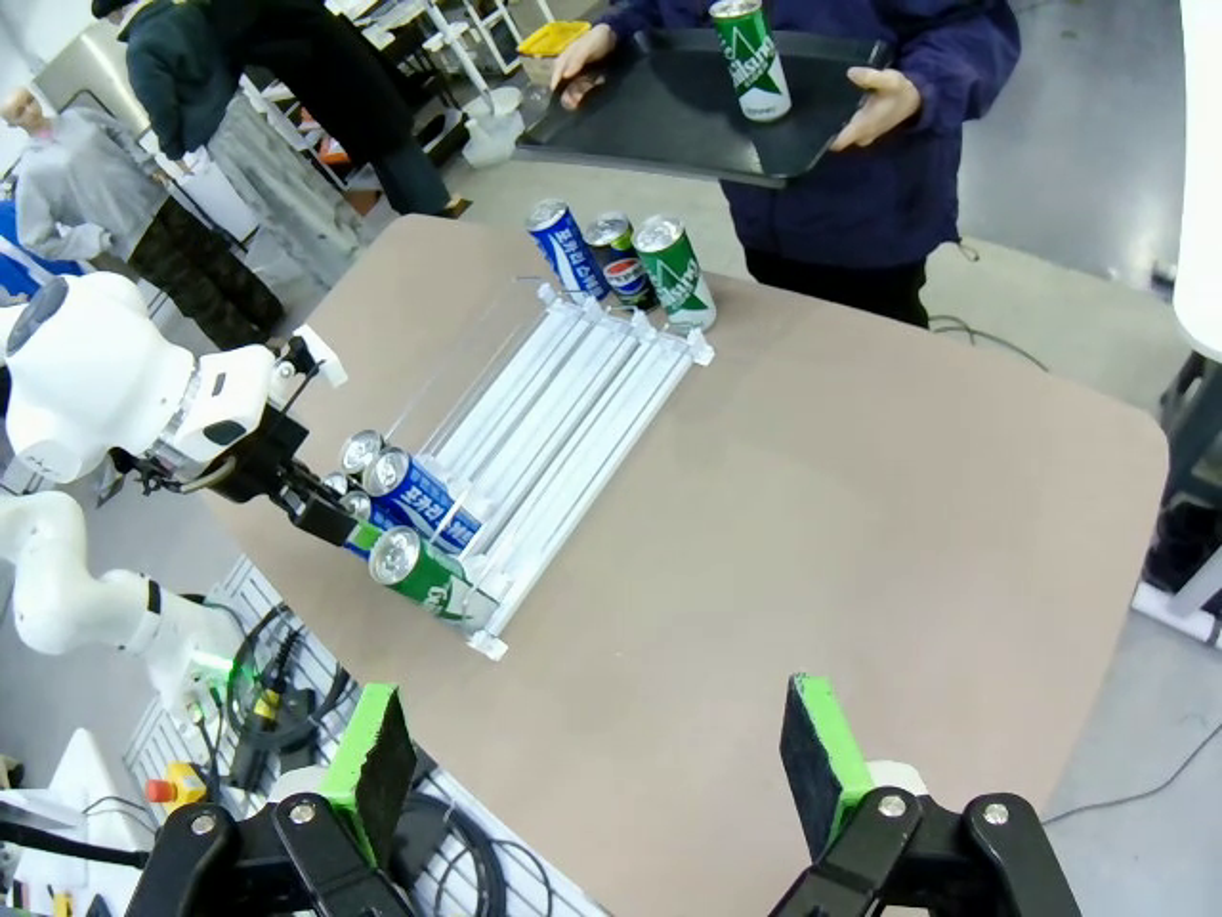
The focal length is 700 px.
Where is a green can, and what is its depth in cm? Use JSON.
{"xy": [663, 247], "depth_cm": 63.4}
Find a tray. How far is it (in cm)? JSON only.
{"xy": [663, 113], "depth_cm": 66.1}
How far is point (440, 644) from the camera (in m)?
0.667
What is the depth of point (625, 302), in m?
0.769
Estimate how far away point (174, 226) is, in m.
2.115
